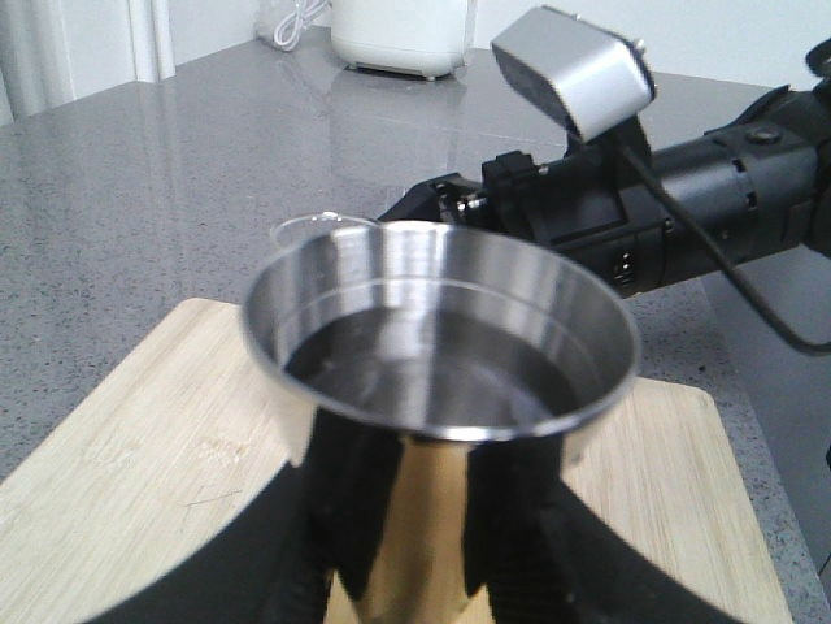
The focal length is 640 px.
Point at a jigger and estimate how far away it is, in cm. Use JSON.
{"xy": [446, 363], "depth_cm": 10.0}
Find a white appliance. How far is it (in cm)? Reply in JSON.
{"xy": [422, 38], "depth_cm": 91.4}
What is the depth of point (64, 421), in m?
0.261
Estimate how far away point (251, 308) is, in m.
0.077
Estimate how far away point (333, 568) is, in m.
0.093
